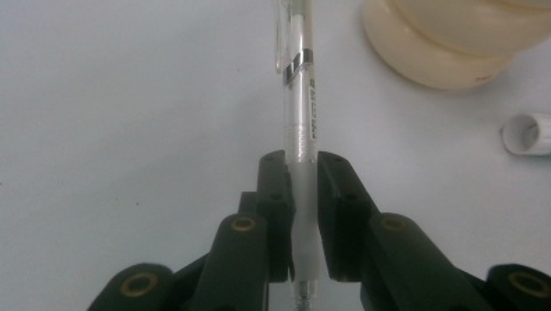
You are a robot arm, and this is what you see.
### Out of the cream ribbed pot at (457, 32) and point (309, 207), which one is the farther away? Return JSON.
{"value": "cream ribbed pot at (457, 32)"}

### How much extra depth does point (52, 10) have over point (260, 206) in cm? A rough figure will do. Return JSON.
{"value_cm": 10}

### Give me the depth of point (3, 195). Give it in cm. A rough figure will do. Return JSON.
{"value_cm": 14}

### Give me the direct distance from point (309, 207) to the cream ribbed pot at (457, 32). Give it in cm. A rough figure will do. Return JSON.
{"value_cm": 13}

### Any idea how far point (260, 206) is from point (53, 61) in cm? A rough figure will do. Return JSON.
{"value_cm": 16}

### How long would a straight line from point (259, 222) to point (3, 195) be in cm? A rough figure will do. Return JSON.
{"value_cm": 14}

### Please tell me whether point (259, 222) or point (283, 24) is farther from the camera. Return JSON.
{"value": "point (283, 24)"}

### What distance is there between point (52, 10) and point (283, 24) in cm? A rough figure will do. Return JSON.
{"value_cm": 16}

